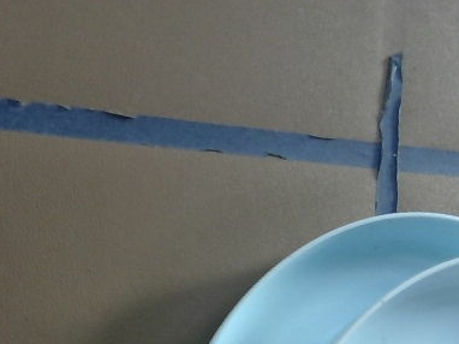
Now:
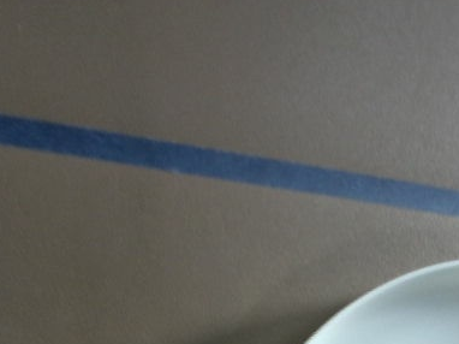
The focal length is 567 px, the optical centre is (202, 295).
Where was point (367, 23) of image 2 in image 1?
out of view
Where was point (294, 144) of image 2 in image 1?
out of view
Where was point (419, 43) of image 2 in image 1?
out of view
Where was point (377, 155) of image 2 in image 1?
out of view
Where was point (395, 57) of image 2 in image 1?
out of view
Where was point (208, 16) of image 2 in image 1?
out of view
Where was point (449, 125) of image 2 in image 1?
out of view
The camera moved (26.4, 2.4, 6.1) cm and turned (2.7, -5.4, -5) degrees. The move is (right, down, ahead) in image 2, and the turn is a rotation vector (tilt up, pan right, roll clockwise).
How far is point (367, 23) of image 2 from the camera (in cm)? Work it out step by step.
Match in image 1: out of view, so can't triangulate
Estimated depth ~ 21.6 cm
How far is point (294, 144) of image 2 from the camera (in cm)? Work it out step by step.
Match in image 1: out of view, so can't triangulate
Estimated depth ~ 21.3 cm
